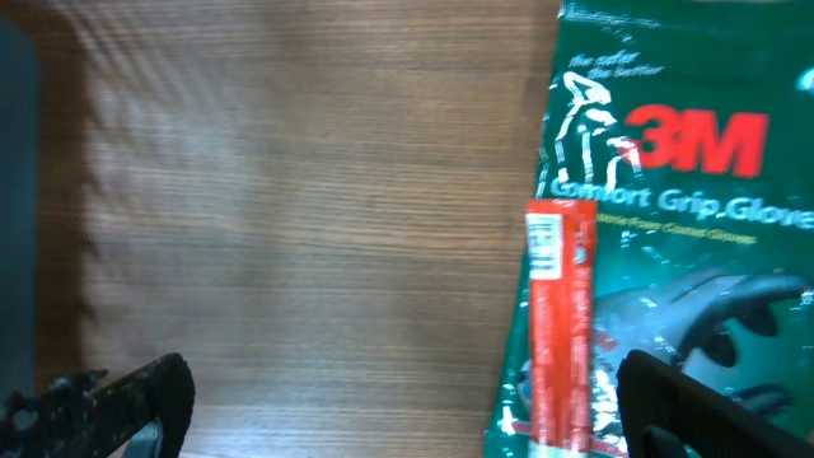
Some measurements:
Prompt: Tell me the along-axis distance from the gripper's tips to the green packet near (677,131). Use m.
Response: 0.123

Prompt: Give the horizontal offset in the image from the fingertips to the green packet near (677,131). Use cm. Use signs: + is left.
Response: -12.7

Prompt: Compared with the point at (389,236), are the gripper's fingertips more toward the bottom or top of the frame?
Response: bottom

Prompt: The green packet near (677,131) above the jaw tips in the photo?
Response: yes

